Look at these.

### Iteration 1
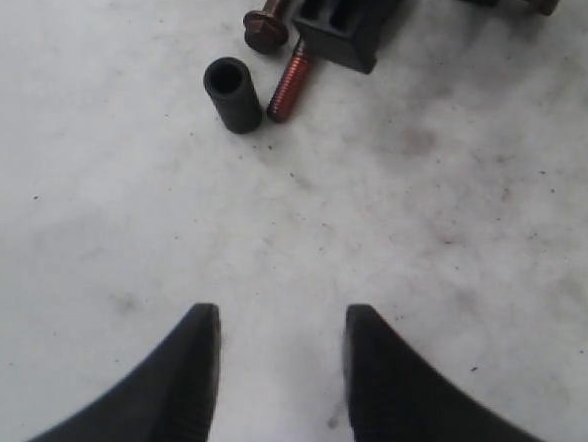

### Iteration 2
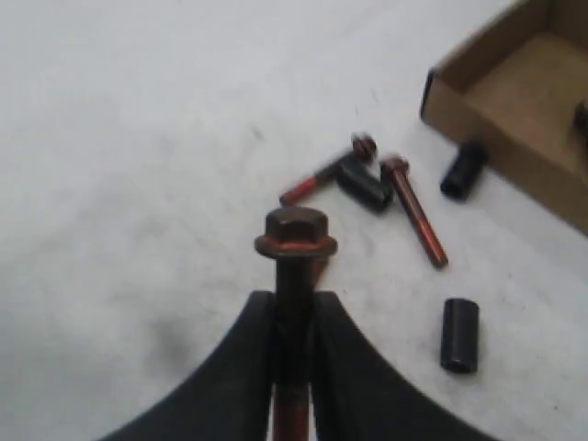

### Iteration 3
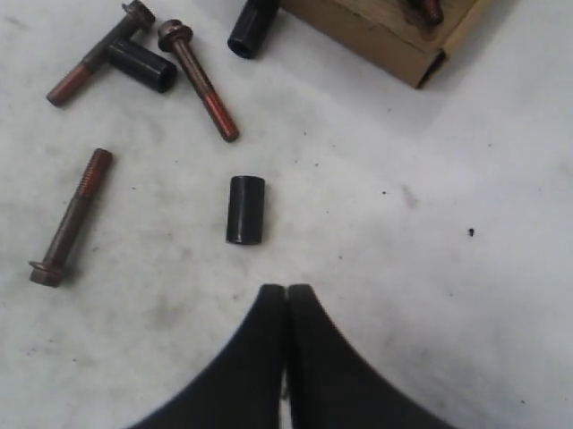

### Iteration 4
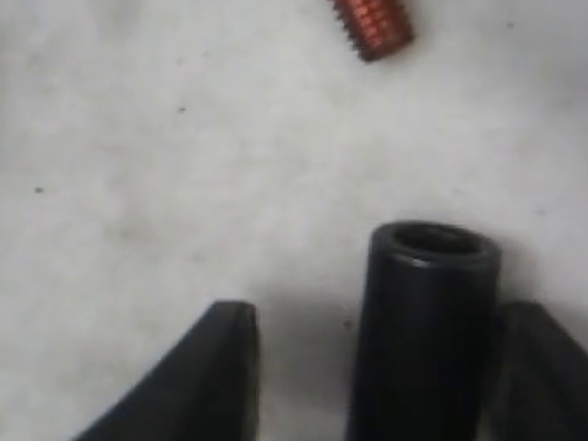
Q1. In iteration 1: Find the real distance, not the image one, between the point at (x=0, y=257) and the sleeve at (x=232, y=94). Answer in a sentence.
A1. The actual distance between the point at (x=0, y=257) and the sleeve at (x=232, y=94) is close to 127 mm.

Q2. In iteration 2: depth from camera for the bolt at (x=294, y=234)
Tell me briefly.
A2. The camera depth at the bolt at (x=294, y=234) is 103 mm.

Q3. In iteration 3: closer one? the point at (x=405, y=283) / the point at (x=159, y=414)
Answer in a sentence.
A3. From the camera's viewpoint, the closer of the point at (x=405, y=283) and the point at (x=159, y=414) is the point at (x=159, y=414).

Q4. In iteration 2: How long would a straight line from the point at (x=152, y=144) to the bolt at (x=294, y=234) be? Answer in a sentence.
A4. The 3D distance between the point at (x=152, y=144) and the bolt at (x=294, y=234) comes to 243 mm.

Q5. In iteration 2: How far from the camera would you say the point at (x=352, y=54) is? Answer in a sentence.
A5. The point at (x=352, y=54) has a depth from the camera of 364 mm.

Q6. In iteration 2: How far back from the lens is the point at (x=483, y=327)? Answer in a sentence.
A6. Along the camera's viewing axis, the point at (x=483, y=327) is 245 mm out.

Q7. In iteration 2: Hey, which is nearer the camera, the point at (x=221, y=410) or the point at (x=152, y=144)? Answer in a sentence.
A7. Measured from the camera, the closer of the point at (x=221, y=410) and the point at (x=152, y=144) is the point at (x=221, y=410).

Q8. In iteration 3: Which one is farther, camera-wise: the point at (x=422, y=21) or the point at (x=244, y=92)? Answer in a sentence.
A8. When the point at (x=422, y=21) and the point at (x=244, y=92) are compared by camera distance, the farther is the point at (x=244, y=92).

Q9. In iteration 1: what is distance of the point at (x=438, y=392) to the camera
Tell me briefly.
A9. The depth of the point at (x=438, y=392) is 81 mm.

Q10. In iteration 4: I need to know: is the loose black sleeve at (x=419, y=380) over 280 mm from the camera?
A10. No

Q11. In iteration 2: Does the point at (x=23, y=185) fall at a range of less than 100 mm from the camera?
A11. No

